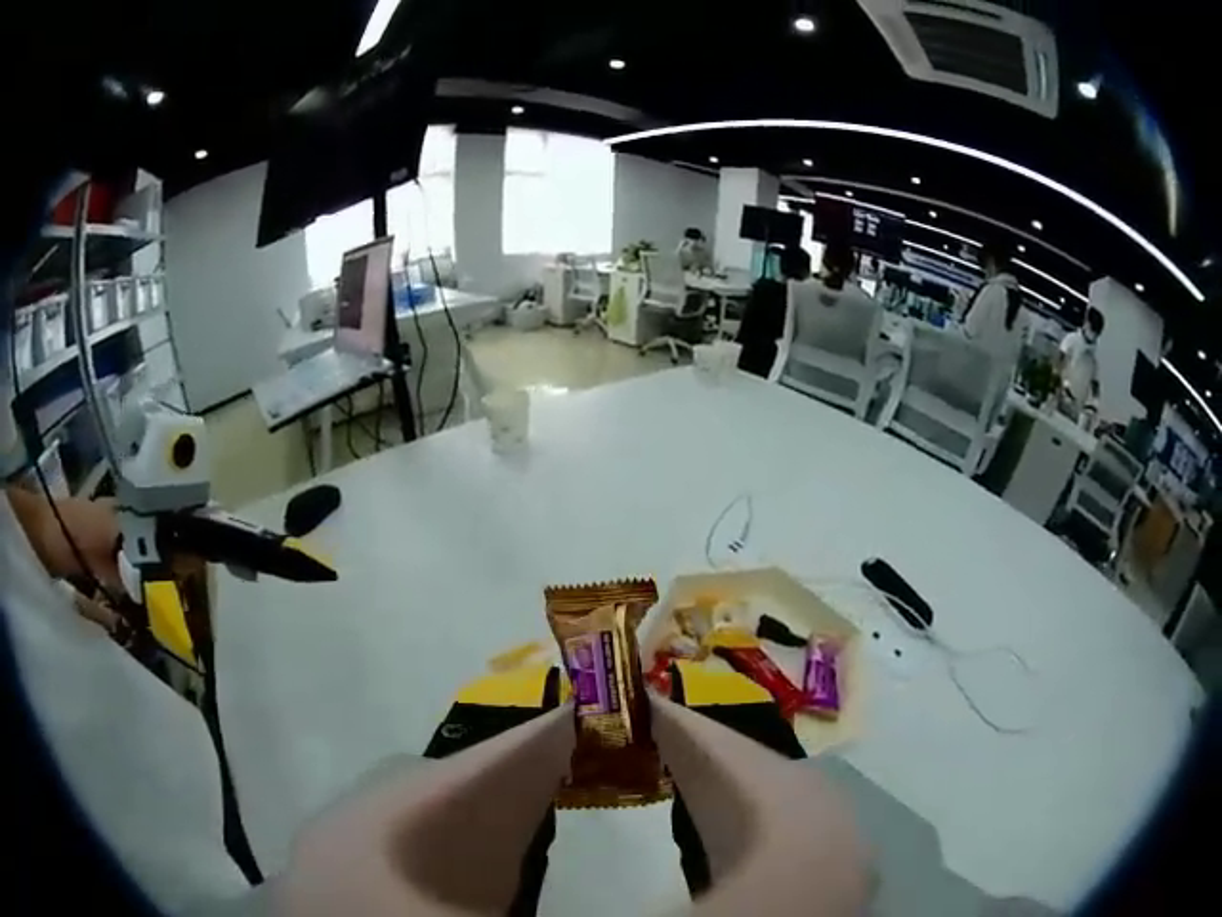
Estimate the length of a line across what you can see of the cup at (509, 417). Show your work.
Physical span: about 9.1 cm
Opposite edges: (502, 390), (517, 447)
Span in the image = sqrt((517 - 502)^2 + (447 - 390)^2) = 59 px
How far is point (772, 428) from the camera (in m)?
0.734
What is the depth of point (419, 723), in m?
0.251
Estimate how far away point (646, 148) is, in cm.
430.6
